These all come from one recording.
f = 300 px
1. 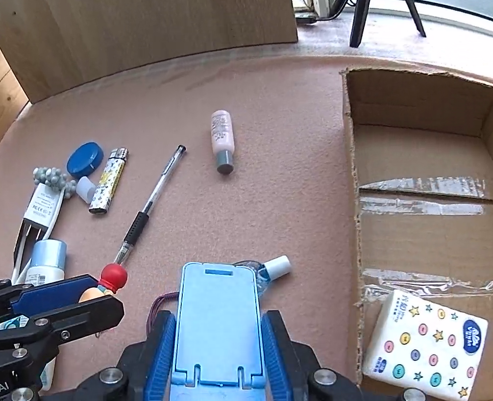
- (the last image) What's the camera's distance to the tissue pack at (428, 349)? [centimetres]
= 13.5
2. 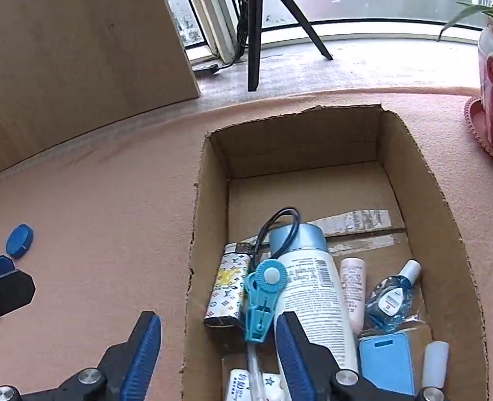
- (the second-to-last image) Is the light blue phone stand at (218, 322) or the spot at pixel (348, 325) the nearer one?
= light blue phone stand at (218, 322)
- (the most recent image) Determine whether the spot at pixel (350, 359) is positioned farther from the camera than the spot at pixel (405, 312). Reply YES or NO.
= NO.
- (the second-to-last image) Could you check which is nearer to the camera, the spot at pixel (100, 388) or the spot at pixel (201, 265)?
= spot at pixel (100, 388)
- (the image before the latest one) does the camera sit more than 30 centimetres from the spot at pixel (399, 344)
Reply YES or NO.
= NO.
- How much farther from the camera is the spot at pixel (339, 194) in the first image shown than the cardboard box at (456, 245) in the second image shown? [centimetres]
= 8.8
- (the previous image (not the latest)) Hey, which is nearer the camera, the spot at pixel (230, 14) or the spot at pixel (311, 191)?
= spot at pixel (311, 191)
